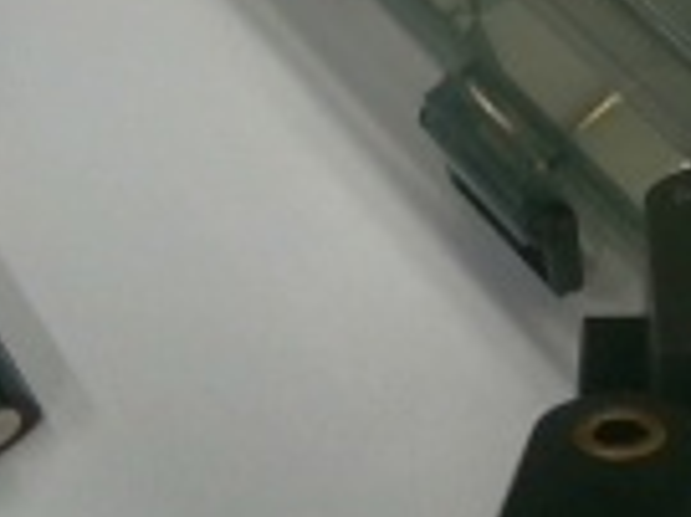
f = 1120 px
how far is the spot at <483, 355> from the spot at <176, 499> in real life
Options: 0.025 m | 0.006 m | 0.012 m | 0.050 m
0.050 m
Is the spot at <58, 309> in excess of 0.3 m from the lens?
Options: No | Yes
No
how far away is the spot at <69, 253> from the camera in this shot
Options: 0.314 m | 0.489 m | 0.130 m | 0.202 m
0.202 m
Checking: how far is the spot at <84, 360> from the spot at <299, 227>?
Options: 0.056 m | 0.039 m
0.039 m
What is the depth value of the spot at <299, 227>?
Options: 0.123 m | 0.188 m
0.188 m
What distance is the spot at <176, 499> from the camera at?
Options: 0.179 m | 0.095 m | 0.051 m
0.179 m
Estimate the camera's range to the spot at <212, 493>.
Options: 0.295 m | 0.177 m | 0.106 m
0.177 m
